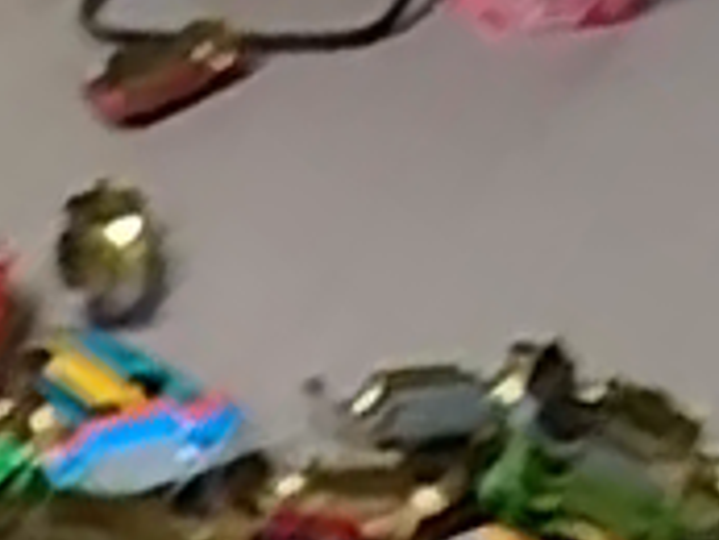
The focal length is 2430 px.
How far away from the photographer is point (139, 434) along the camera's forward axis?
2.176 feet

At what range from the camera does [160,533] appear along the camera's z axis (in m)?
0.616

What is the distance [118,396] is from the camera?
2.221ft

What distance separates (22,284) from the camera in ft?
2.479

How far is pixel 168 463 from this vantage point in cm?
65.6

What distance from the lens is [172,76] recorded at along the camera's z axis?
87.7 centimetres

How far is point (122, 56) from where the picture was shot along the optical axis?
0.885 meters

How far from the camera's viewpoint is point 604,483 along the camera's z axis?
0.603m
